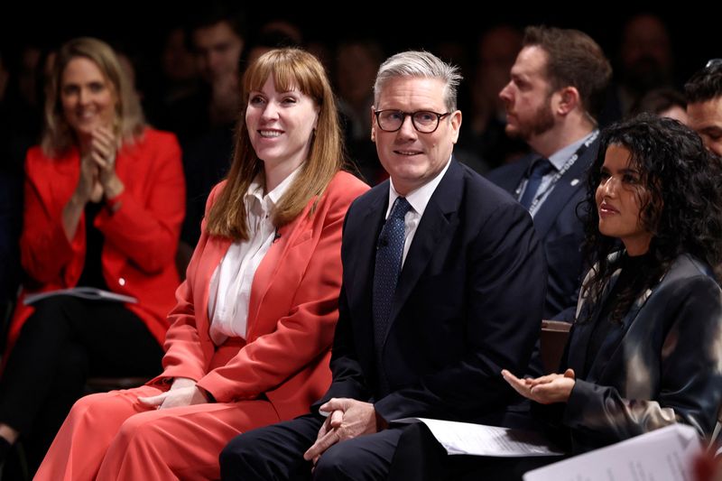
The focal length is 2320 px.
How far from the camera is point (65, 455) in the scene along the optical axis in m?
6.79

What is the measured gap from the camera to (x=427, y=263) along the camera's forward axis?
20.8 ft

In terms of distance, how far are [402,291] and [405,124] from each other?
1.59 feet

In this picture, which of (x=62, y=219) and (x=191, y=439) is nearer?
(x=191, y=439)

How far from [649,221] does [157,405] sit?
6.59 ft

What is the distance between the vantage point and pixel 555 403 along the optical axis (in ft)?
19.4

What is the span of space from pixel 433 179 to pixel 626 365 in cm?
139

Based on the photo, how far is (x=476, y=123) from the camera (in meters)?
12.7

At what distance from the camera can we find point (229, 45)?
11617mm

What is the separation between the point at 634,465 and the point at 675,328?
4.24 ft

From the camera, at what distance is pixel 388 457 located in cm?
583

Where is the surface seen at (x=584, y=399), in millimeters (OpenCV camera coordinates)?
(513, 365, 5316)

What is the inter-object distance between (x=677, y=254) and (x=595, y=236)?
61cm

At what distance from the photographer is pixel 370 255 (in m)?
6.67

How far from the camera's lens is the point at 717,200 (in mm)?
5648

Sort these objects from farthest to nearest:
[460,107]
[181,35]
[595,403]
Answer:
[181,35], [460,107], [595,403]

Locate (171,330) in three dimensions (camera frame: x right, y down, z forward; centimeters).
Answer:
(-62, 30, 758)

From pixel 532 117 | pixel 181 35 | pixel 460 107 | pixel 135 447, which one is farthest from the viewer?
pixel 181 35

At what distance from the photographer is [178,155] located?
31.5 feet

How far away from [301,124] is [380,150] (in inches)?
32.8

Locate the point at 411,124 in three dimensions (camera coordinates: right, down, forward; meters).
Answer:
(0.14, -0.33, 6.51)

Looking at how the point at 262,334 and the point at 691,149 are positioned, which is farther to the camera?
the point at 262,334

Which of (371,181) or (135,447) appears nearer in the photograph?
(135,447)
